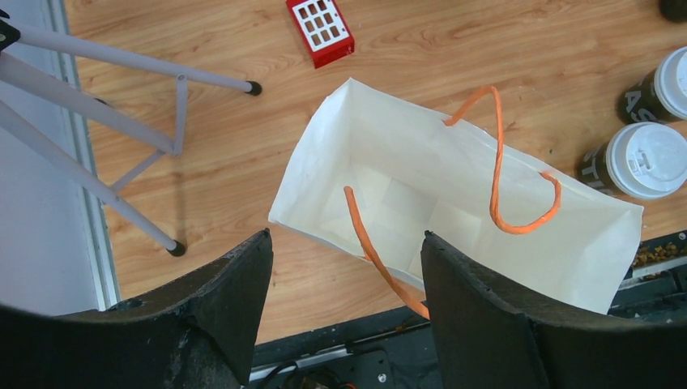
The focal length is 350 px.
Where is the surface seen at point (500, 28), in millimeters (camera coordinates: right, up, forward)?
(224, 252, 517)

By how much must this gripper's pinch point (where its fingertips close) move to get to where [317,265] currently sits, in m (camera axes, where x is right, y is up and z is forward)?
(-0.044, -0.076, 0.336)

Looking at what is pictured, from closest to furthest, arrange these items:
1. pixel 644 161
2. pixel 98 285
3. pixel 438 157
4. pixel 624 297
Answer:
pixel 438 157 < pixel 644 161 < pixel 624 297 < pixel 98 285

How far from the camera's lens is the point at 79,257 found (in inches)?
20.35

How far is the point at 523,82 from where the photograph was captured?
50.9 centimetres

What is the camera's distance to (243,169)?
499 millimetres

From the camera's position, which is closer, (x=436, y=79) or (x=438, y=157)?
(x=438, y=157)

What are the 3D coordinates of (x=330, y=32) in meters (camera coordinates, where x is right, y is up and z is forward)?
(-0.026, 0.230, 0.484)

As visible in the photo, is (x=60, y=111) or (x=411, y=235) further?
(x=60, y=111)

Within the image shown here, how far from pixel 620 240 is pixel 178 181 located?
50.4 centimetres

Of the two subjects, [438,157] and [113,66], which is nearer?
[438,157]

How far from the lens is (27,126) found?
248mm

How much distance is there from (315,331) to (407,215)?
20.3 centimetres

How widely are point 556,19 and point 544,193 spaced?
1.333ft

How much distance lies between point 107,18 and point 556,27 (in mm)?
675

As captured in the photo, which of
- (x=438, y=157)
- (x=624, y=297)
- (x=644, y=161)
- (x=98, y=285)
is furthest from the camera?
(x=98, y=285)

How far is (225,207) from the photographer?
49.4 centimetres

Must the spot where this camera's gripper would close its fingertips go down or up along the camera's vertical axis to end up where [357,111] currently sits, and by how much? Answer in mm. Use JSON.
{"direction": "up", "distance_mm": 85}

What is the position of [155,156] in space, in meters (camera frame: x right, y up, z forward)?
(-0.248, 0.052, 0.445)

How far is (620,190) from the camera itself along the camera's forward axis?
0.413 meters

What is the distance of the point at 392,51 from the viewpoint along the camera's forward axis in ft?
1.690

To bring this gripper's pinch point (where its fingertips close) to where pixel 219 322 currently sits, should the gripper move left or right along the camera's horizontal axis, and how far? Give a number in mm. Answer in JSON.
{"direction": "left", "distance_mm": 31}

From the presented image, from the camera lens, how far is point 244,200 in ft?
1.623

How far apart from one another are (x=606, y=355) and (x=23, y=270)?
0.595 meters

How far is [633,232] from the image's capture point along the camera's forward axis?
0.731ft

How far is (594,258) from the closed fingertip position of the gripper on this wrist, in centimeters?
19.3

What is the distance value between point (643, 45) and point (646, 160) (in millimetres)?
238
